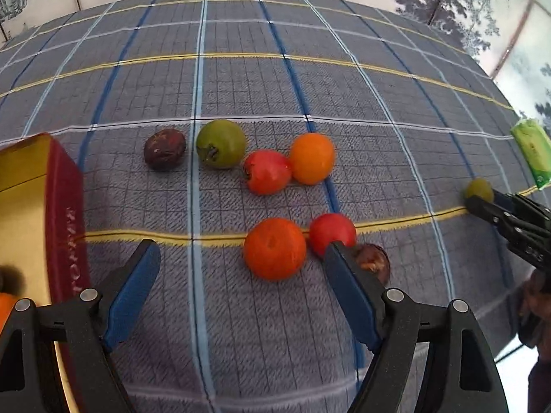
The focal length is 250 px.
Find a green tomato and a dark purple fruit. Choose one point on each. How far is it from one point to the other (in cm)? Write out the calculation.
Green tomato: pixel (221, 143), depth ≈ 17.1 cm
Dark purple fruit: pixel (164, 149), depth ≈ 17.2 cm
Difference in the image plane ≈ 4.1 cm
Depth difference = 17.2 − 17.1 = 0.1 cm
Total distance = √(difference in the image plane² + depth difference²) = √(4.1² + 0.1²) = 4.1 cm
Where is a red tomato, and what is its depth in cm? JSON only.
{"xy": [332, 234], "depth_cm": 14.5}
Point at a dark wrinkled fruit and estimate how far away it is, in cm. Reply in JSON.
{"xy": [374, 260], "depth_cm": 13.7}
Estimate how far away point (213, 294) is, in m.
0.144
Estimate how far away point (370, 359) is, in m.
0.120
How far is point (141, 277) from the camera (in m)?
0.090
